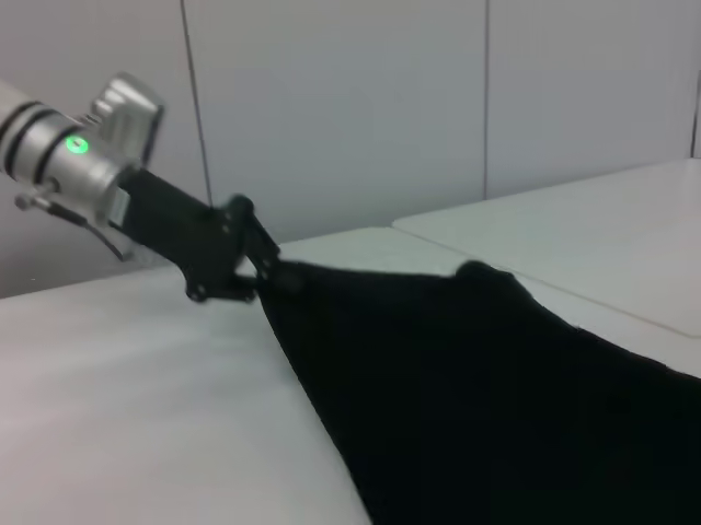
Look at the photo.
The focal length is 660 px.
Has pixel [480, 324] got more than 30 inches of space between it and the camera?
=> no
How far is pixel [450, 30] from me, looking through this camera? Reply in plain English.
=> Seen from the camera, pixel [450, 30] lies at a depth of 35.3 inches.
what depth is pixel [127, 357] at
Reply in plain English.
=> The scene depth at pixel [127, 357] is 21.0 inches.
